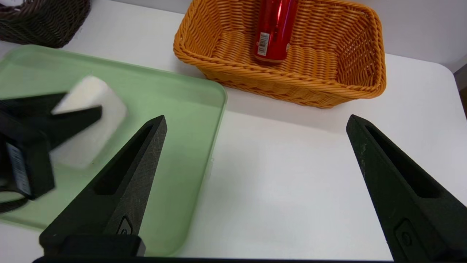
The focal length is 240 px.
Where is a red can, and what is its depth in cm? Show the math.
Location: (274, 33)
Endpoints: (257, 26), (291, 32)
Apparent span = √((291 − 257)² + (32 − 26)²) = 35 px
True span ≈ 5.4 cm
Depth = focal length × true span ÷ apparent span = 240 × 5.4 ÷ 35 = 37.0 cm
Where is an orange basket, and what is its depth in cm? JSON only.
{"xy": [328, 72], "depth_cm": 42.0}
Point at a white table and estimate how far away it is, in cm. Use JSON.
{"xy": [292, 175], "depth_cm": 33.8}
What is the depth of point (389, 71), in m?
0.448
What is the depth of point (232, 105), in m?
0.390
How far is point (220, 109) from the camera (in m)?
0.382
